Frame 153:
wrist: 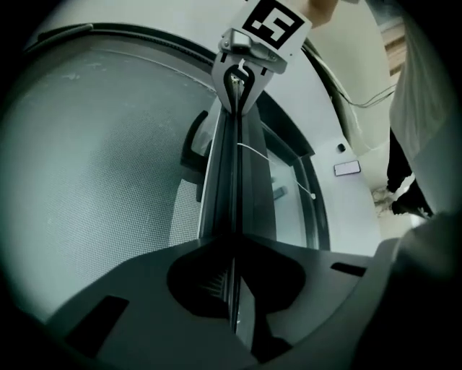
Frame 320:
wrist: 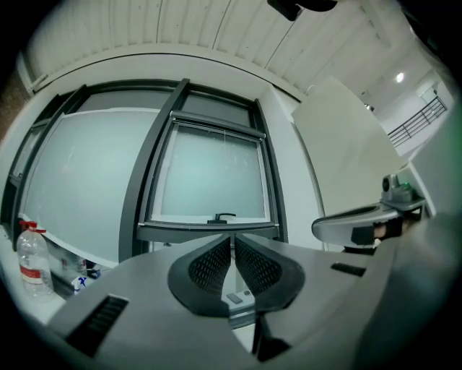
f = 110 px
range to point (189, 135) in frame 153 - 18 cm
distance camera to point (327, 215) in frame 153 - 54 cm
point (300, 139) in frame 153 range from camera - 63 cm
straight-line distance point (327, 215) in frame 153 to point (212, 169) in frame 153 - 77 cm
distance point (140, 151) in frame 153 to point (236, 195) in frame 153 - 17 cm
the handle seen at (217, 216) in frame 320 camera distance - 63 cm
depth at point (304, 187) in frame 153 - 70 cm
